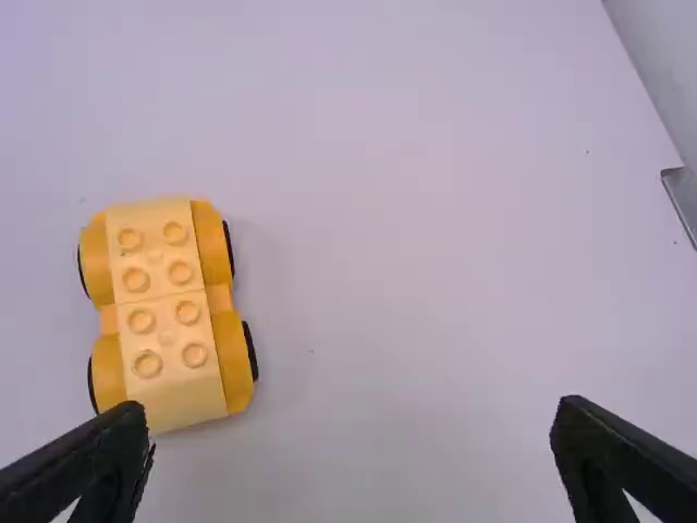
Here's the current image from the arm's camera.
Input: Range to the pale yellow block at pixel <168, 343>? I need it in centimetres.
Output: ~15.4 centimetres
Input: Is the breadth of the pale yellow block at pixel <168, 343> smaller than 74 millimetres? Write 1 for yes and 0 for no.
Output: 1
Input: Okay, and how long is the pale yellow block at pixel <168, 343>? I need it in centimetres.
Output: ~4.9 centimetres
